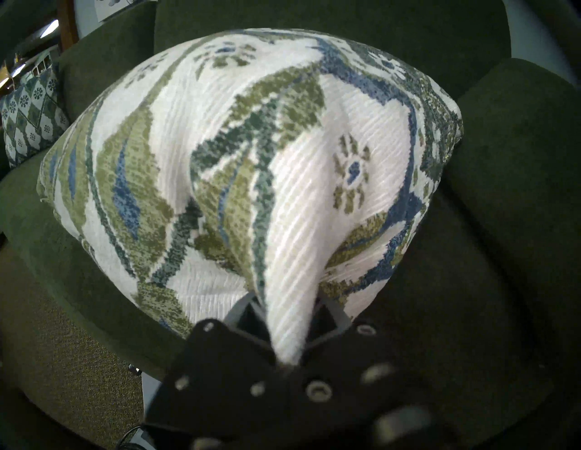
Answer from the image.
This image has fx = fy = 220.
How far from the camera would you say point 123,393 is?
0.620 m or so.
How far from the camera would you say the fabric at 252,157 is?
0.071 m or so.
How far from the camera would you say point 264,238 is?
0.071 m or so.
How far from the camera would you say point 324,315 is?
0.090 m or so.
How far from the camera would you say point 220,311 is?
0.113 m or so.
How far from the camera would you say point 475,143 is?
0.253 m or so.
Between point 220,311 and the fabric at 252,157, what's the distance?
That's roughly 0.083 m.
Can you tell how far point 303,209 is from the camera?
Its depth is about 0.071 m.
